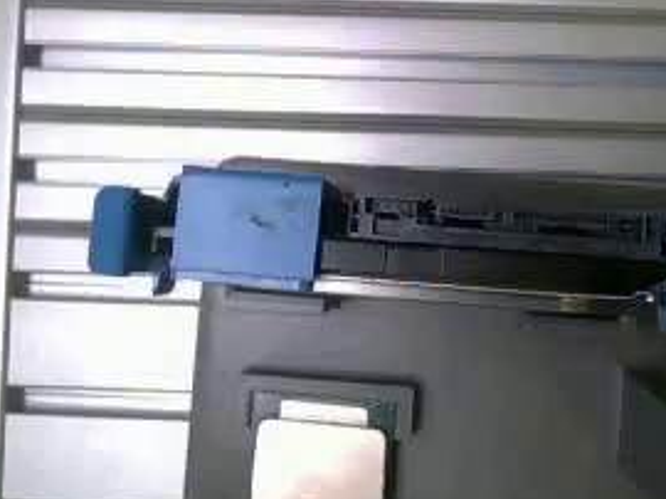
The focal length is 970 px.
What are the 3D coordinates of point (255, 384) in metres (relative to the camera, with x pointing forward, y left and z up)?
(0.324, 0.024, -0.043)

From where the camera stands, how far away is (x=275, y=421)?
31.9 centimetres

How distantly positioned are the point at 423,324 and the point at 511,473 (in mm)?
57

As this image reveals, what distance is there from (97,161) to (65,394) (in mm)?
81

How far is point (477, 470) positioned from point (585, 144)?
0.115 m

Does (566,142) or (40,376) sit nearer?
(566,142)

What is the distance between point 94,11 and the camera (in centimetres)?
34.5

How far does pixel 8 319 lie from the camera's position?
352mm

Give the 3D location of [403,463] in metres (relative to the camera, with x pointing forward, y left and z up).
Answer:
(0.324, -0.024, -0.070)

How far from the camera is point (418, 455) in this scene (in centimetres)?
32.4

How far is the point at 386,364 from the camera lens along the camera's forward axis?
325mm

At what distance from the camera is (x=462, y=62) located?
32.9 centimetres

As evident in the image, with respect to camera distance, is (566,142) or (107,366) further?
(107,366)

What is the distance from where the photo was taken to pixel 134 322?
0.345m

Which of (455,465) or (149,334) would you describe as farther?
(149,334)

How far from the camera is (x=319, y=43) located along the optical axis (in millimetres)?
334

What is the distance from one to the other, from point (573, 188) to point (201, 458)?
15.4 centimetres

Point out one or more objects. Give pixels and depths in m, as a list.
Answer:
- small square silver chip (319,478): 0.317 m
- grey holder (514,398): 0.320 m
- disk (440,238): 0.177 m
